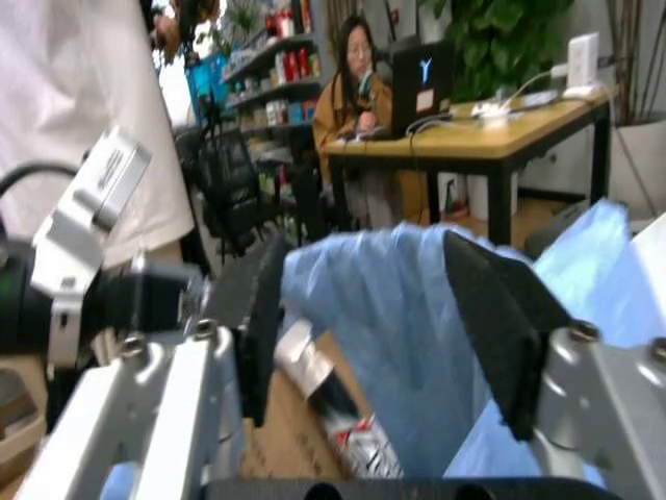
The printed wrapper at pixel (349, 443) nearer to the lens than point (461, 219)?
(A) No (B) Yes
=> B
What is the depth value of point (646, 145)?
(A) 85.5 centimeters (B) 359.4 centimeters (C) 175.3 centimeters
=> C
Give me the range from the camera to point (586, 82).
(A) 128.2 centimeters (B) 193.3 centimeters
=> A
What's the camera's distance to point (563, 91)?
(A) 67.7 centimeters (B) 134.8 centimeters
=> B
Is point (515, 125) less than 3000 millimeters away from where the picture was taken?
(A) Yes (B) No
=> A
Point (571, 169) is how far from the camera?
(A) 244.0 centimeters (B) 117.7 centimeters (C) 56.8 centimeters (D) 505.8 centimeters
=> A
